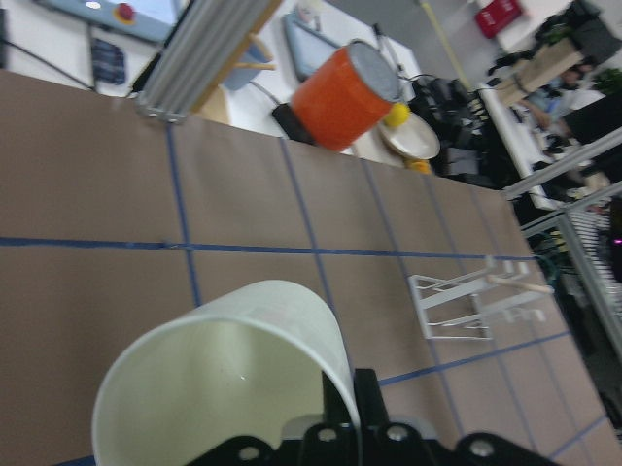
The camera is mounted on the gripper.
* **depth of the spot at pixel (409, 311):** 89.3 cm
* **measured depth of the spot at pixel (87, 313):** 50.4 cm
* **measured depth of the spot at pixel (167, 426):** 17.0 cm
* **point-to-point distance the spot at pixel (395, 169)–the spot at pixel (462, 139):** 41.9 cm
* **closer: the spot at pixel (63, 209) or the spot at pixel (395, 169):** The spot at pixel (63, 209)
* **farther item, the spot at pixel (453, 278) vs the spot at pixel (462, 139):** The spot at pixel (462, 139)
